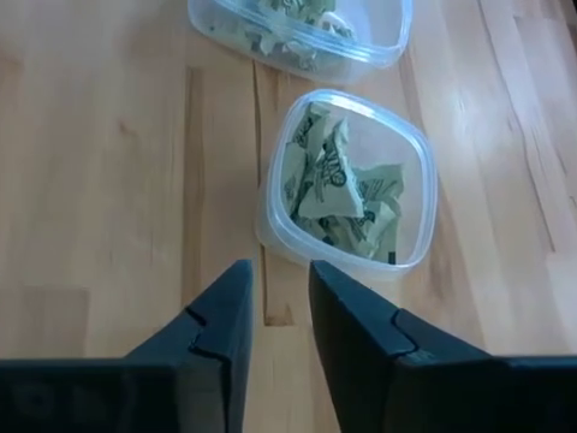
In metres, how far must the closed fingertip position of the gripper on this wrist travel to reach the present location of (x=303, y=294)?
0.12

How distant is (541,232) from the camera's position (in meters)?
0.31

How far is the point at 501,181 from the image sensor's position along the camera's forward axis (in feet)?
1.02

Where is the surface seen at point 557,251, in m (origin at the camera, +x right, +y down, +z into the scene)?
(0.199, 0.026, 0.309)

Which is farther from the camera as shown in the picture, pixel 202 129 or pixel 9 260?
pixel 202 129

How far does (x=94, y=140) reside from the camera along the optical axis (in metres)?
0.20

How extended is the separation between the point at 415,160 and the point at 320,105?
0.06 m

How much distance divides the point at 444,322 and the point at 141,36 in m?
0.26

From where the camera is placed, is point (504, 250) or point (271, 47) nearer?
point (271, 47)

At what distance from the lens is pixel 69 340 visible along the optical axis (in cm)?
17.0

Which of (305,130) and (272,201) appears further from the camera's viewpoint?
(305,130)

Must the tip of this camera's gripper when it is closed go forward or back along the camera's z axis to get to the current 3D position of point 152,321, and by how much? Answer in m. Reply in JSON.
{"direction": "forward", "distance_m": 0.077}

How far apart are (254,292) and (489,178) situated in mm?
205

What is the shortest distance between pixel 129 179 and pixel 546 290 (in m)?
0.29

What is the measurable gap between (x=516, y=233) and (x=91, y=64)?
1.002ft

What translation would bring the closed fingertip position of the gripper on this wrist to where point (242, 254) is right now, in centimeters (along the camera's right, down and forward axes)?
(-2.6, 0.3, 10.5)

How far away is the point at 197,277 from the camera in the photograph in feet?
0.66

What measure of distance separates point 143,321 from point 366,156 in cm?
14.2

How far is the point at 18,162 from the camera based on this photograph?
183 millimetres

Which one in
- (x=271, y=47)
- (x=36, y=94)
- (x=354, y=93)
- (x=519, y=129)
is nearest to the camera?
(x=36, y=94)

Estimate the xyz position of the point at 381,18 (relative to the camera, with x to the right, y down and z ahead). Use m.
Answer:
(0.065, -0.140, 0.283)

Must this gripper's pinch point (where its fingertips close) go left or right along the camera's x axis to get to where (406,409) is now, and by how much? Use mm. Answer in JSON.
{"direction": "right", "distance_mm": 17}

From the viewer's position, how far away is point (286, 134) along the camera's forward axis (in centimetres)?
18.9

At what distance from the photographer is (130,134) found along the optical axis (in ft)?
0.69

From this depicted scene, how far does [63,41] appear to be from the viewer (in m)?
0.21

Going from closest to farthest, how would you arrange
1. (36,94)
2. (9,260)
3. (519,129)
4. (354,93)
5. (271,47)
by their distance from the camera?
(9,260)
(36,94)
(271,47)
(354,93)
(519,129)

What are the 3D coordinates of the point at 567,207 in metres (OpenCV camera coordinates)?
(0.221, -0.007, 0.329)
